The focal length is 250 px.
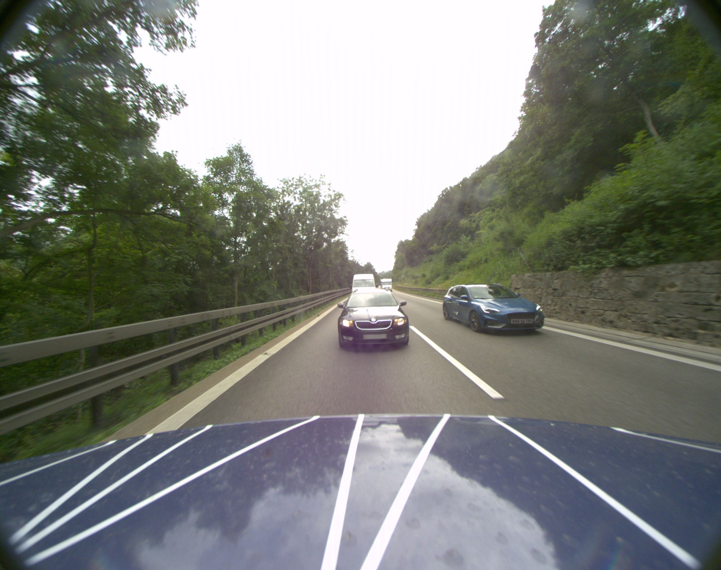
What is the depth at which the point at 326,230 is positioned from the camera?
38.4 metres

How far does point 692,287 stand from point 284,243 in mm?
25075

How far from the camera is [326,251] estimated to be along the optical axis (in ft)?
142

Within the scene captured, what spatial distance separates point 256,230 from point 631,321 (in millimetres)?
21600

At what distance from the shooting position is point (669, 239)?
20.8 feet

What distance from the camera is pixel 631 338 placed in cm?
631

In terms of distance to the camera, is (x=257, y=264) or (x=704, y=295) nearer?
(x=704, y=295)

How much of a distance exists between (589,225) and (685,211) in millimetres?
2388

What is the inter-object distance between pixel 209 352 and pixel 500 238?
20.8m

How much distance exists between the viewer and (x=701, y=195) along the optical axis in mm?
5477

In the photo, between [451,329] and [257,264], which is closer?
[451,329]

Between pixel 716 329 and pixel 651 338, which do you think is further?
pixel 651 338

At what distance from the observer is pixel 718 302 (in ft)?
16.4

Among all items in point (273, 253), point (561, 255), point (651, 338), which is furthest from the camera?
point (273, 253)

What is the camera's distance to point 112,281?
428 inches

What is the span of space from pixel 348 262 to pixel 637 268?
6760cm

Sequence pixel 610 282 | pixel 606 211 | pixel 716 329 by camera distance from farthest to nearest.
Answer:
pixel 606 211 > pixel 610 282 > pixel 716 329

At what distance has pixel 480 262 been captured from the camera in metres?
25.1

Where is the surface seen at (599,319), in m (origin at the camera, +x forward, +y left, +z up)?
(7.30, -6.84, -0.92)

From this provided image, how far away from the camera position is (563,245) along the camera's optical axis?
9.20 metres

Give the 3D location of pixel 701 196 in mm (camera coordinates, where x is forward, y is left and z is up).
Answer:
(5480, -7356, 1971)

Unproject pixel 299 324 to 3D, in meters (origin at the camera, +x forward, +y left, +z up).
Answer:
(11.48, 2.85, -1.68)

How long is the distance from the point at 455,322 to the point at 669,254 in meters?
5.44
